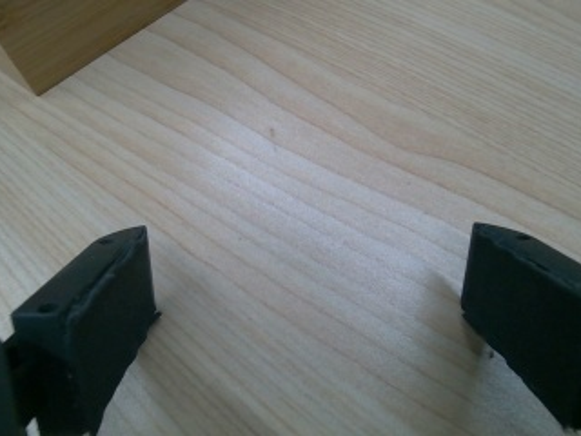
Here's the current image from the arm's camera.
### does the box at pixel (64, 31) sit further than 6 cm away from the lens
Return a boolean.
True

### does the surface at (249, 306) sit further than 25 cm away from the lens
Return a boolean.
False

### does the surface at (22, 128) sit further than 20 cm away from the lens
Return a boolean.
False

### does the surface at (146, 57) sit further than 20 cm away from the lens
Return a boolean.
False

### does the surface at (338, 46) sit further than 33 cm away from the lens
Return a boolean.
False

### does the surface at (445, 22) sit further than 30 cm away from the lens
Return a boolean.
False

